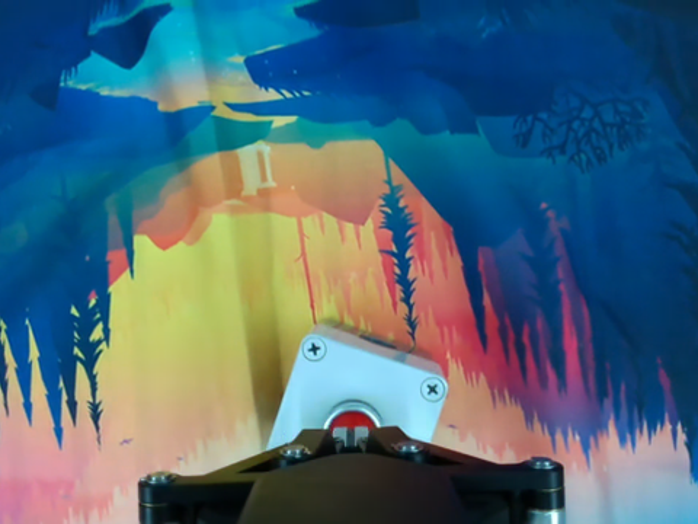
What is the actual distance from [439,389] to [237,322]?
0.458ft

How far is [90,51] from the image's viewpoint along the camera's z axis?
1.298 feet

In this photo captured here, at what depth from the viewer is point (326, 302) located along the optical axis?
0.394 m

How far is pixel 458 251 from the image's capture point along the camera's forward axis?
38.9 centimetres

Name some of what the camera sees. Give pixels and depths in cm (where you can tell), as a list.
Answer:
- red button [351,424]
- box [354,392]: 31.2 cm

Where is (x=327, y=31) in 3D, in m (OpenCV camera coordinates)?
(-0.012, -0.136, 0.391)

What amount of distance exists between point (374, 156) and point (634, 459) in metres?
0.236

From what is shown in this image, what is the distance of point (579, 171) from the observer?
15.22 inches

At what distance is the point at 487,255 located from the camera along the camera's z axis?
0.388 m

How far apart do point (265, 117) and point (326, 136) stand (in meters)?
0.038

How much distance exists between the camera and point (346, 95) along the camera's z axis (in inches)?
15.40

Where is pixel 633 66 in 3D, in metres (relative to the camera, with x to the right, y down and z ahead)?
(0.167, -0.115, 0.386)

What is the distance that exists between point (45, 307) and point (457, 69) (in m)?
0.284

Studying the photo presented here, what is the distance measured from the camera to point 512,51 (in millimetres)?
388

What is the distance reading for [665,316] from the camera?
1.264ft
